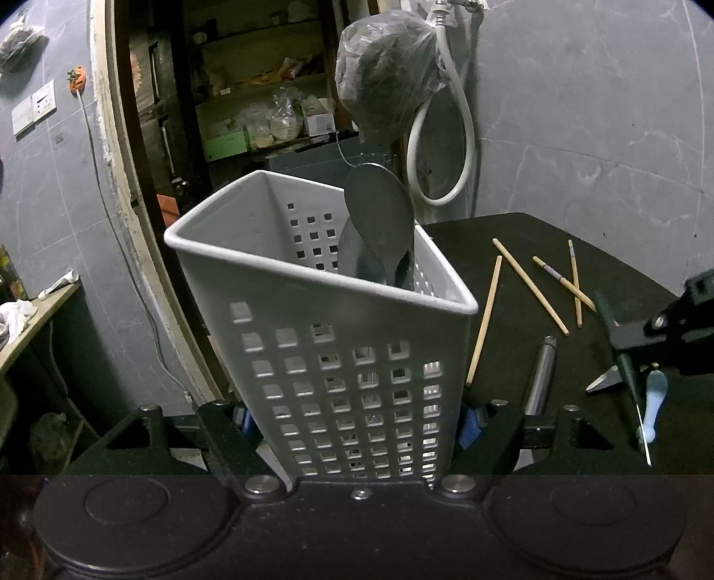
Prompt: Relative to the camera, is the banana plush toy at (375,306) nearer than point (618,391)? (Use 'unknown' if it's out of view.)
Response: unknown

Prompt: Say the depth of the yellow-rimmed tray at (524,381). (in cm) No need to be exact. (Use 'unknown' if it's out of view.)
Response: unknown

